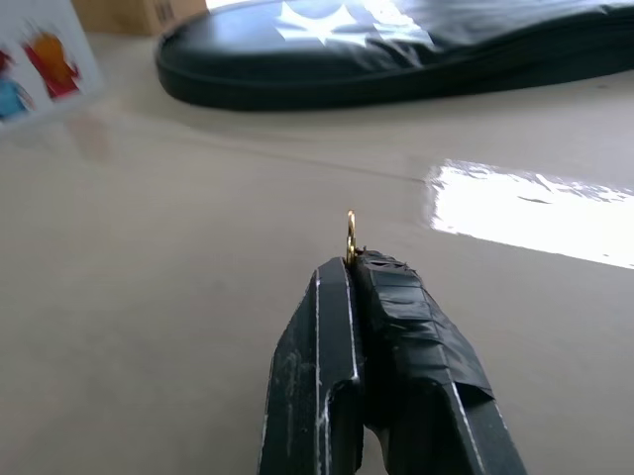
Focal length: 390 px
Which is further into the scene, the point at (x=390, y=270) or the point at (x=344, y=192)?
the point at (x=344, y=192)

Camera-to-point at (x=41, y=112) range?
0.281 meters

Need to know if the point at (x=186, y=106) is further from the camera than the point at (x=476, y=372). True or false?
true

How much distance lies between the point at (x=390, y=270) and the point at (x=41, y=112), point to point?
0.309 meters

